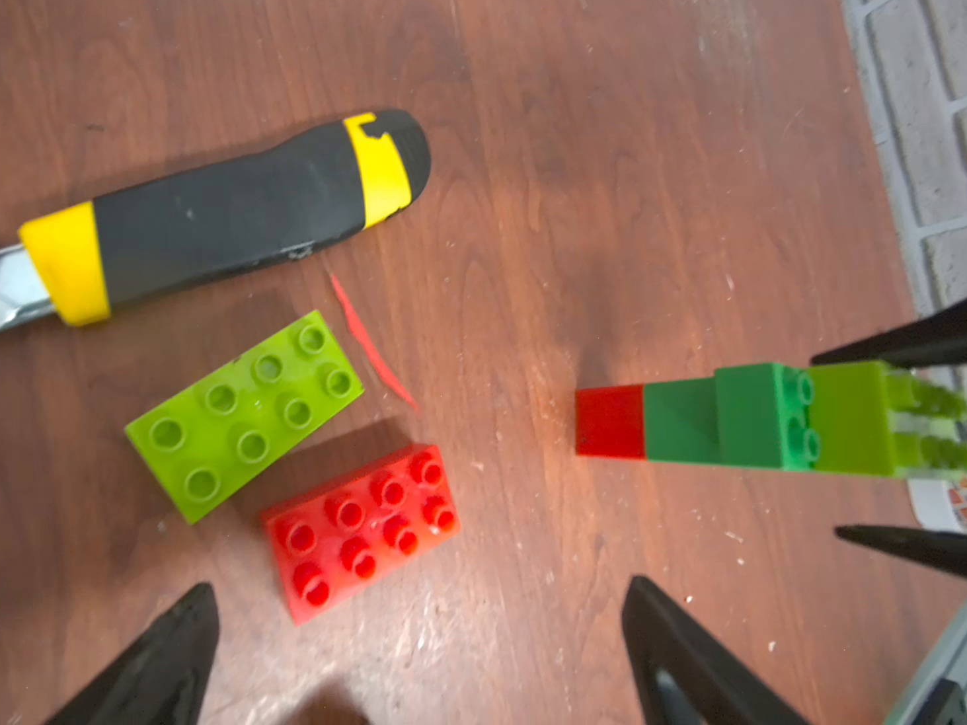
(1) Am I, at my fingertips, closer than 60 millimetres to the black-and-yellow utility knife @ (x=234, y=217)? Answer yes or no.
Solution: no
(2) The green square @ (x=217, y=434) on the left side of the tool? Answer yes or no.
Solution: yes
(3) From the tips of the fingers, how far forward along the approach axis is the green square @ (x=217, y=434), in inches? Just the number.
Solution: 1.7
